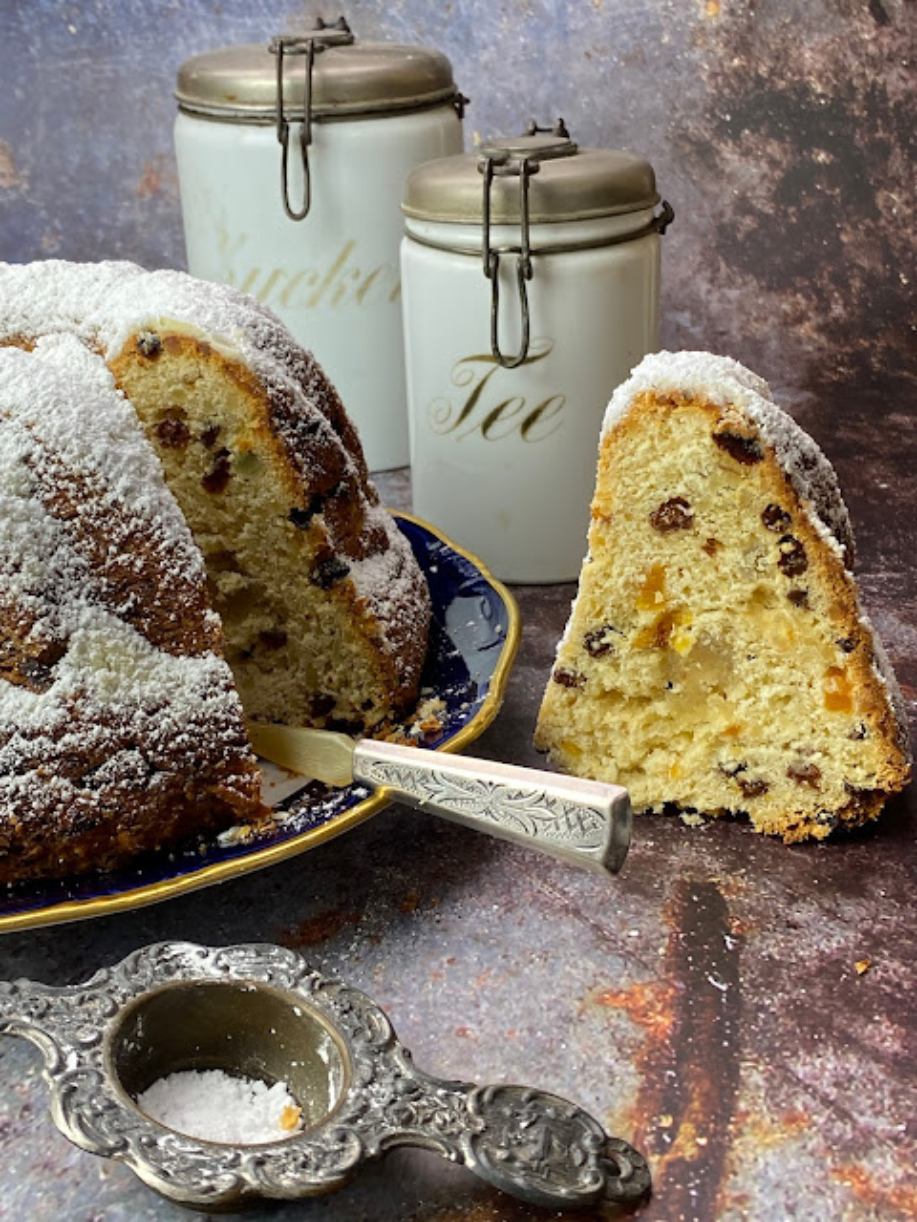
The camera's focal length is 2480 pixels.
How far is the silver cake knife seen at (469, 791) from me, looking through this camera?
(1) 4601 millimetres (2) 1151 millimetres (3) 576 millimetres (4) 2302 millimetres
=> 3
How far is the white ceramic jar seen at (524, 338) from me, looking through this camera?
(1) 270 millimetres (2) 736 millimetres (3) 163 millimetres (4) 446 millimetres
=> 2
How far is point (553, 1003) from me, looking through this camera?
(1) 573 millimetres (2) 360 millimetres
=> 1
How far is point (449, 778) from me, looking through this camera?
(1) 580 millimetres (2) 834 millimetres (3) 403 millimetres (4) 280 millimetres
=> 1
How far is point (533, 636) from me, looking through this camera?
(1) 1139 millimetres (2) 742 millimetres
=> 2
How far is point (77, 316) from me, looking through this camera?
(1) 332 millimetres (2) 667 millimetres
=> 2
